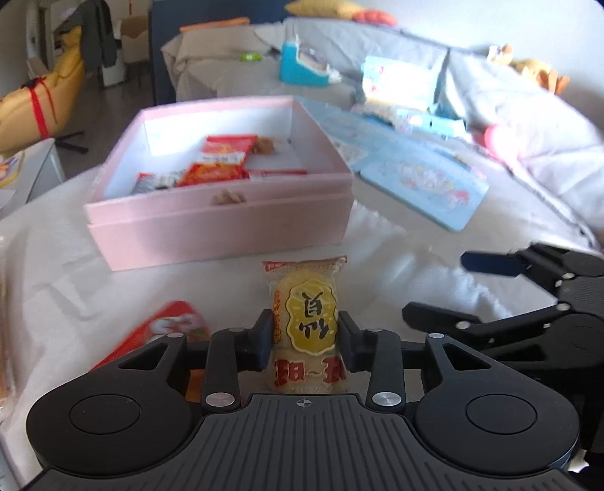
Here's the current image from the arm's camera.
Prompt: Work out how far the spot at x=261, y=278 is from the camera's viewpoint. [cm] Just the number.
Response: 20.3

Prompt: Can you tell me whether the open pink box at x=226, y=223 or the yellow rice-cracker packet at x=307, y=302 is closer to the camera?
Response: yellow rice-cracker packet

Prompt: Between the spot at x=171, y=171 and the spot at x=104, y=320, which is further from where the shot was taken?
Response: spot at x=171, y=171

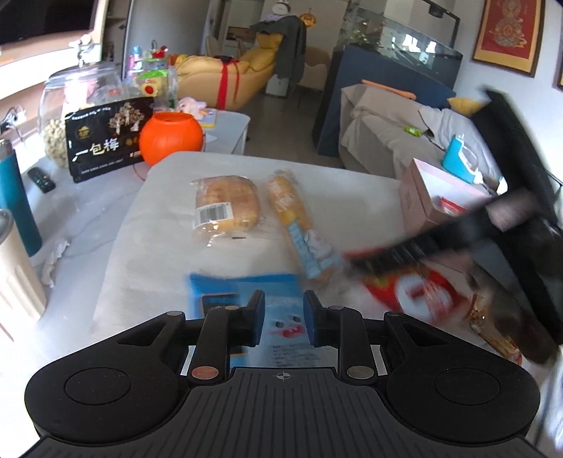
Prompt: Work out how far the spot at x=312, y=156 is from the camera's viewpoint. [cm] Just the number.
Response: 194.4

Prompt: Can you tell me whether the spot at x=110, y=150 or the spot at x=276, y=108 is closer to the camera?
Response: spot at x=110, y=150

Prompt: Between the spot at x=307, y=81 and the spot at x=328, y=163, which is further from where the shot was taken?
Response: spot at x=307, y=81

